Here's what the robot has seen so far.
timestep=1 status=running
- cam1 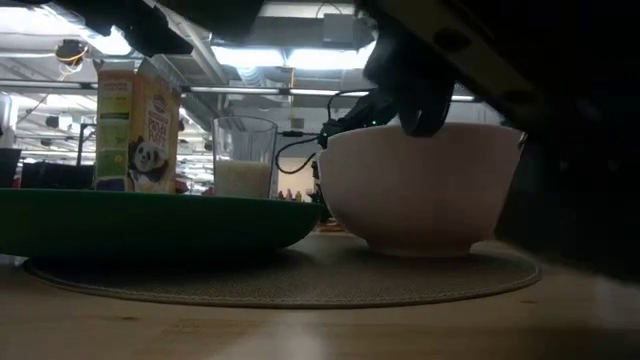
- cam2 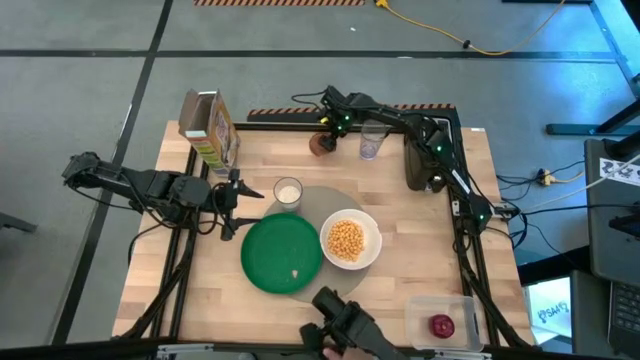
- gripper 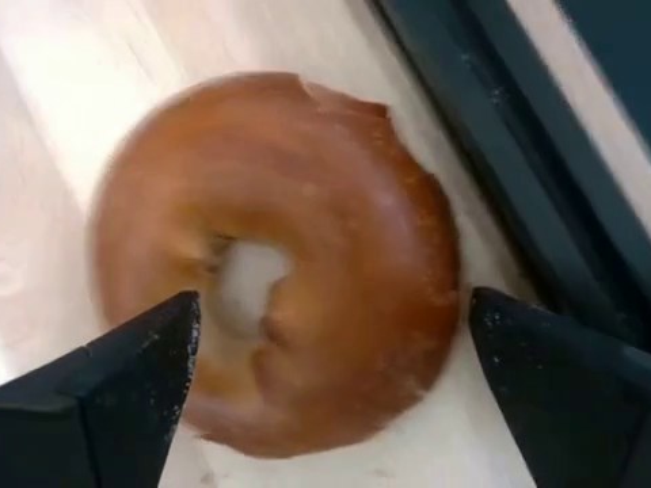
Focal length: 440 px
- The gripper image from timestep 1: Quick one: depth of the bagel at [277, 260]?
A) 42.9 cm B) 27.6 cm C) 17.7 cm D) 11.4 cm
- D
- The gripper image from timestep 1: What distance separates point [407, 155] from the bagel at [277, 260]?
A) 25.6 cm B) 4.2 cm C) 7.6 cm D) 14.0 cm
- B
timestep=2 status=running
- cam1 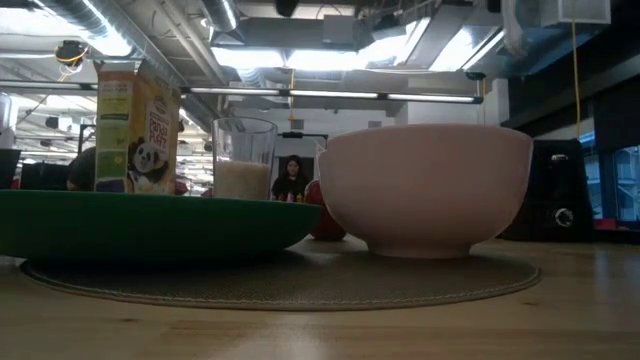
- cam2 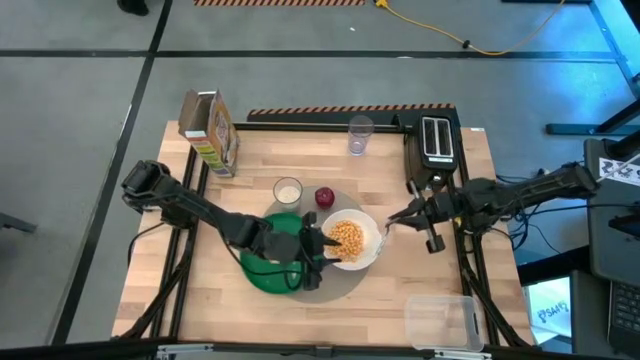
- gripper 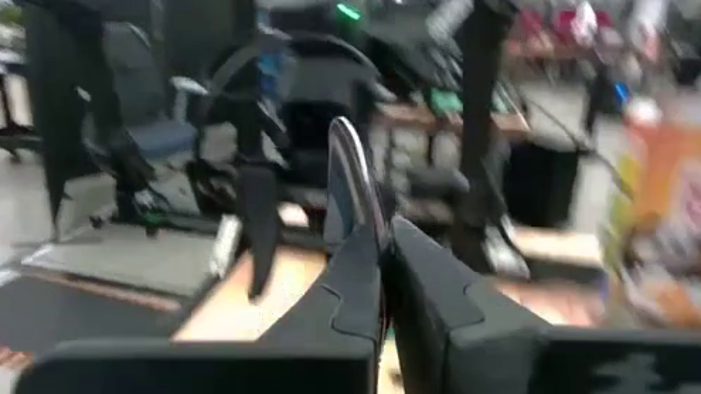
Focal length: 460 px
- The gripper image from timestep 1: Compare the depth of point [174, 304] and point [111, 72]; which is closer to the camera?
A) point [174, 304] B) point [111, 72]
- A
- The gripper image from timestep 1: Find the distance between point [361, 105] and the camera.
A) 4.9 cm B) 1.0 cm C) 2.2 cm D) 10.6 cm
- D
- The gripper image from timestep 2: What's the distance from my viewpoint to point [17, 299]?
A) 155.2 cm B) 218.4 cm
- B
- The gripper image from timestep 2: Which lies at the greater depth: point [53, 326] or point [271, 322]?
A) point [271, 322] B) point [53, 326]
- B
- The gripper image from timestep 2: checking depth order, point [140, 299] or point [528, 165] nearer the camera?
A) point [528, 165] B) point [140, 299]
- B
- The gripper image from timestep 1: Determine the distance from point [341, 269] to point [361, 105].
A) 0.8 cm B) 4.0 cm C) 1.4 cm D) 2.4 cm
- B
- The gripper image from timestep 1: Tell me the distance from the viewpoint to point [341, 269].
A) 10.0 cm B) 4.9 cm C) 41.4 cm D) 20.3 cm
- A
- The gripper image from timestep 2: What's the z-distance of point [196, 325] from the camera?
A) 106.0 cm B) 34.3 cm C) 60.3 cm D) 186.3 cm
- C
